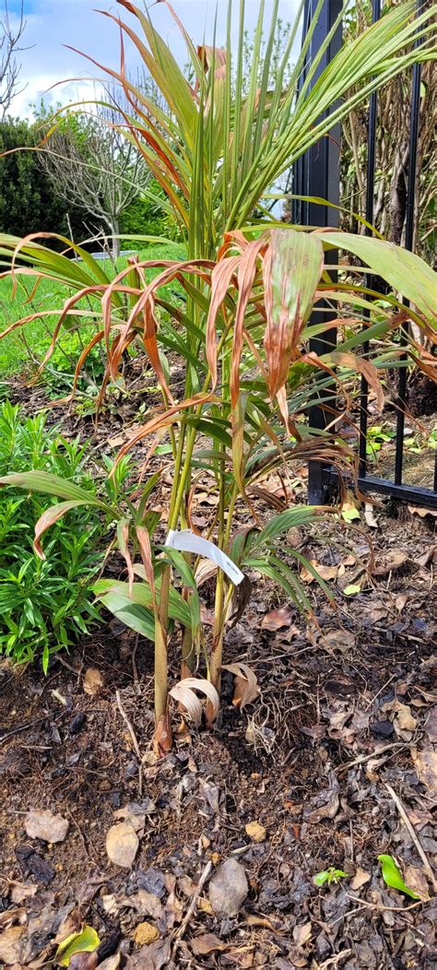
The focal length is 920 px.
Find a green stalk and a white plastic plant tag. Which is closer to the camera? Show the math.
Green stalk: at (160, 670), depth ≈ 116.7 cm
White plastic plant tag: at (206, 551), depth ≈ 104.6 cm
Depths: 104.6 < 116.7
Answer: white plastic plant tag
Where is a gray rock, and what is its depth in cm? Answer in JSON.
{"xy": [228, 889], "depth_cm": 110.2}
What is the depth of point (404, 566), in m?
1.611
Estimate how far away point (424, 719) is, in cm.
130.5
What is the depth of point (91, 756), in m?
1.257
